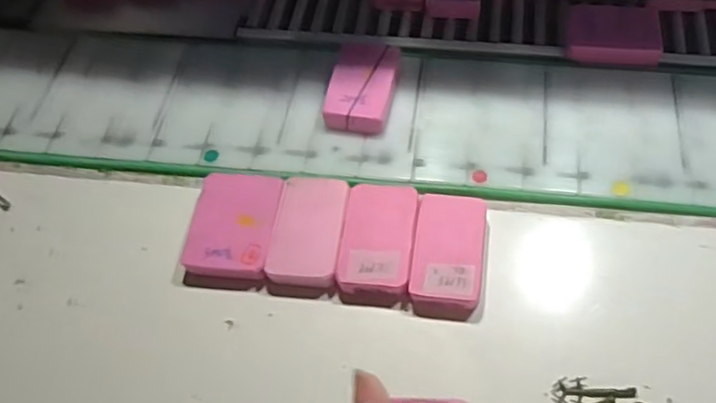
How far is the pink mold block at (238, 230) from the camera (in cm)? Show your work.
Edges: (242, 174), (217, 284)
True size ≈ 7.4 cm
Size in the image = √((242 - 217)² + (284 - 174)²) = 113 px
Focal length ≈ 610 px
Depth = focal length · true size / size in the image = 610 · 7.4 / 113 = 39.9 cm
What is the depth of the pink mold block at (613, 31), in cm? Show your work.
Edges: (564, 34), (661, 35)
True size ≈ 7.6 cm
Size in the image = √((661 - 564)² + (35 - 34)²) = 97 px
Depth = focal length · true size / size in the image = 610 · 7.6 / 97 = 47.8 cm
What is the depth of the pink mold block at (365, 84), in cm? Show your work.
Edges: (370, 43), (352, 133)
True size ≈ 6.8 cm
Size in the image = √((370 - 352)² + (133 - 43)²) = 92 px
Depth = focal length · true size / size in the image = 610 · 6.8 / 92 = 45.1 cm
